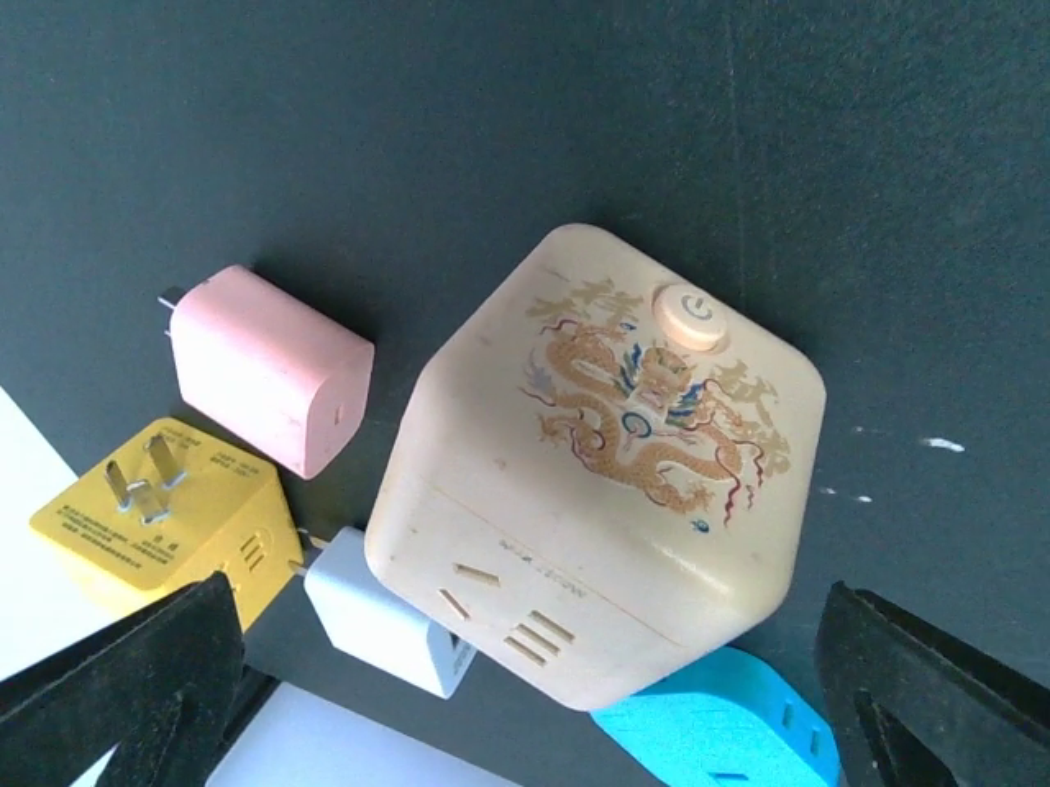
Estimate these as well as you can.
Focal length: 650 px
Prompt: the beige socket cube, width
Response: 55 mm

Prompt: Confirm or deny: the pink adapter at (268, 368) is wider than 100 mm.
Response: no

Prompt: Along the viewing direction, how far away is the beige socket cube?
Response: 80 mm

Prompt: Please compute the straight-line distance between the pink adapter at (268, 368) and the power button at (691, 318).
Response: 100 mm

